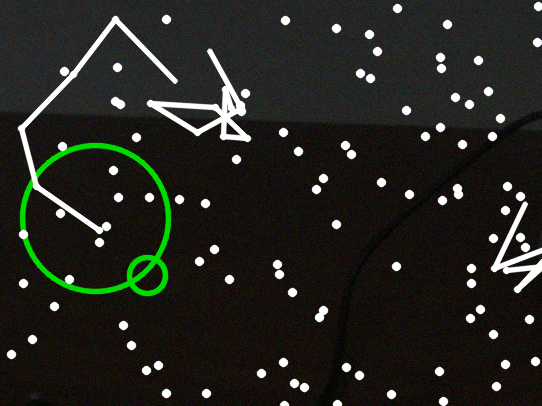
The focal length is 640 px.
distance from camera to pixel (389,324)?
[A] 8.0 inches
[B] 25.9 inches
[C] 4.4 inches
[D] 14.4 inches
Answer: [D]
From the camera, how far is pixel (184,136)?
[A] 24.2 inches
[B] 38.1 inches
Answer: [A]
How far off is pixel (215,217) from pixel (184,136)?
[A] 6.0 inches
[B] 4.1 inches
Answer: [A]
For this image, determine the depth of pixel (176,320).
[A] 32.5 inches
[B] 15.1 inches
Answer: [B]
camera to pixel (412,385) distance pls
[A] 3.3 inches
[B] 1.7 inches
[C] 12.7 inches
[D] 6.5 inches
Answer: [C]
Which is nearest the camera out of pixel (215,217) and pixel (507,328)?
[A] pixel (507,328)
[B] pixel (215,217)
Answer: [A]
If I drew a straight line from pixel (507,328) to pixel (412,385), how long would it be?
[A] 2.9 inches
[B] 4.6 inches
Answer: [A]
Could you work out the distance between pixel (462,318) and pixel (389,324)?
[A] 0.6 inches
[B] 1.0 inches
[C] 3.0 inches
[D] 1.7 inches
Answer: [D]
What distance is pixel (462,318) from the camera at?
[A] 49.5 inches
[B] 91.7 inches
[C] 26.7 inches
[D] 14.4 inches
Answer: [D]
